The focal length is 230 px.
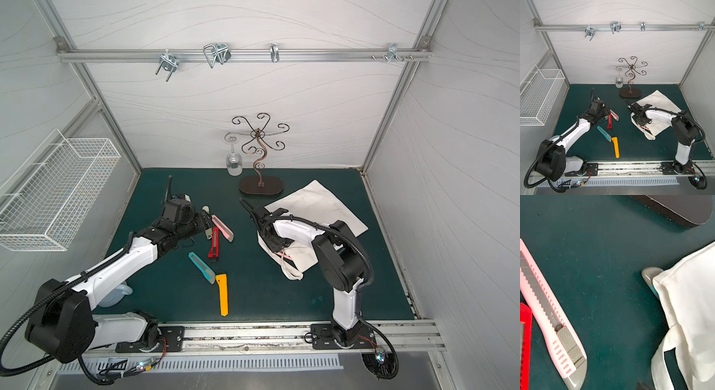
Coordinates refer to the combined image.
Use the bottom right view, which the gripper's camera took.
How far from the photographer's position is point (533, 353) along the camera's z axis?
22.1cm

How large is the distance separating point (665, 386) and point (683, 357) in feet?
0.175

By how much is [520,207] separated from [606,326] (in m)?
0.161

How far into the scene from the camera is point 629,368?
0.962ft

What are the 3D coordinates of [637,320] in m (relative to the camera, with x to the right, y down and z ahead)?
(0.021, 0.032, 0.312)

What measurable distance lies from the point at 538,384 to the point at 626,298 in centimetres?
14.3

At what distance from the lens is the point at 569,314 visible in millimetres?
251

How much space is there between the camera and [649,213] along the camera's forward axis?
35.8cm

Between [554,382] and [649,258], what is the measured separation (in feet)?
0.657

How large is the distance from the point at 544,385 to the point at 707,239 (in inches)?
13.80

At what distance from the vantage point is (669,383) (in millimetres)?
308

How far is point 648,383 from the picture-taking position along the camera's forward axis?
30.9cm

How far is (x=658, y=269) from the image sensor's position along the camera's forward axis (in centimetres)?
34.2

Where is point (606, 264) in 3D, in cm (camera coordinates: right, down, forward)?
(-1.6, -3.4, 29.3)

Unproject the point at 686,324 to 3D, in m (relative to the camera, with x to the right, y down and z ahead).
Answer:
(0.084, 0.037, 0.342)

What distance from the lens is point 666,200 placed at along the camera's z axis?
0.352 meters

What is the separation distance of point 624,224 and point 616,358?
0.164 metres

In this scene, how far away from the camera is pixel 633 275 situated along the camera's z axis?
1.049 ft
